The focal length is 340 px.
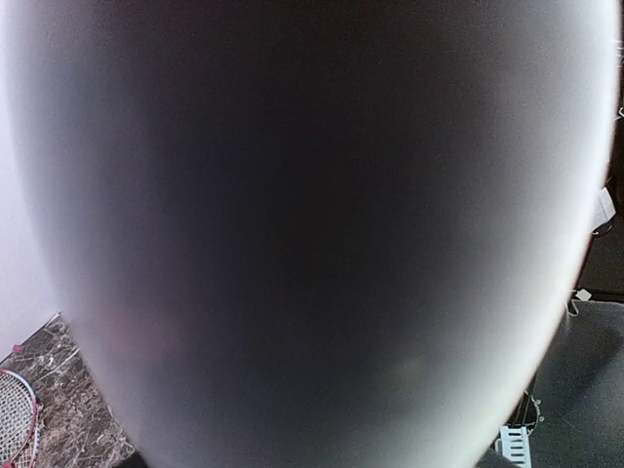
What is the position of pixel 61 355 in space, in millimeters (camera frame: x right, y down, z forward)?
(-423, 210, 453)

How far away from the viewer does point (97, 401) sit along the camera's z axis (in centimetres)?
38.0

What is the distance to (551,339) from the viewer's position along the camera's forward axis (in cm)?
44.4

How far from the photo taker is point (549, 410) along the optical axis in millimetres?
327

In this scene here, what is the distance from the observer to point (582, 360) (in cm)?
38.7

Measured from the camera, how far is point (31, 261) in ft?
1.685

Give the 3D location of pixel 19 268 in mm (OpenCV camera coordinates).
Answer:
(-552, 65, 486)

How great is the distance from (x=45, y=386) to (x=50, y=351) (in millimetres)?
89

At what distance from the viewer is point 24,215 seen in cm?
49.2

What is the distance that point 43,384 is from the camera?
388 millimetres

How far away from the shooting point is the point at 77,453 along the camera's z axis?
11.68 inches

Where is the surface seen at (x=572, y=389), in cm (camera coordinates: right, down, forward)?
(39.8, 22.8, 34.5)

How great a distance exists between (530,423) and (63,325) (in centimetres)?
79.6

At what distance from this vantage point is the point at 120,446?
12.64 inches

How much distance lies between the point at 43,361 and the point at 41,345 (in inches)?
1.91

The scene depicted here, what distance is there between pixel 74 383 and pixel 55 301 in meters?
0.258
